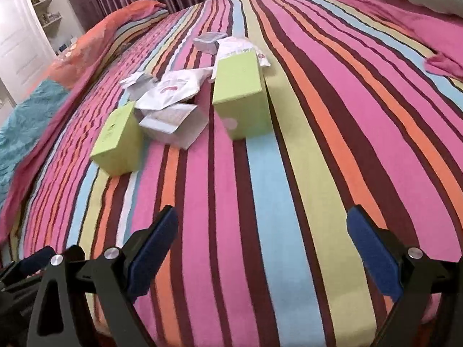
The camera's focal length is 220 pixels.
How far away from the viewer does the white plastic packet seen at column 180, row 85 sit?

27.2 centimetres

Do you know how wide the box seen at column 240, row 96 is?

5.0 centimetres

